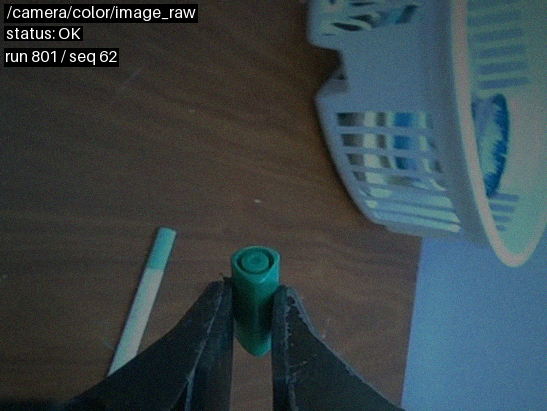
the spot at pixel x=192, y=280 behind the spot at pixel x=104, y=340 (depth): 6 centimeters
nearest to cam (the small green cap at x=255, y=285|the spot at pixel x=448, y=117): the small green cap at x=255, y=285
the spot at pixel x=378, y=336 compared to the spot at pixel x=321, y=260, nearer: the spot at pixel x=321, y=260
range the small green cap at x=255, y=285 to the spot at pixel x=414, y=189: 42 centimeters
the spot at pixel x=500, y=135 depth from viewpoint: 66 centimeters
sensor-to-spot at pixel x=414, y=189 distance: 53 centimeters
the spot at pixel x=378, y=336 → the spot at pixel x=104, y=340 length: 40 centimeters
